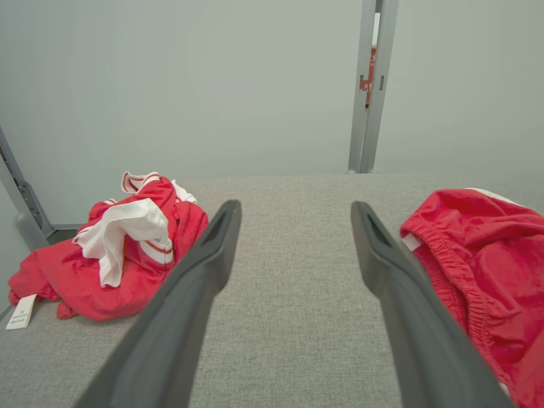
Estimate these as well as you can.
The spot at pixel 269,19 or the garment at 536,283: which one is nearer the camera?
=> the garment at 536,283
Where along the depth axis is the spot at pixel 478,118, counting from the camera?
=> around 0.710 metres
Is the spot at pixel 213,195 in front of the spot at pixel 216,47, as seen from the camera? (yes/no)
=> yes
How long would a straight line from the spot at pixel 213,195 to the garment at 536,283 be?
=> around 0.395 metres
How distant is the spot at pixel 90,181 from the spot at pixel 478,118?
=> around 1.119 metres
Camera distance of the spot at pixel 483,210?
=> around 0.308 metres
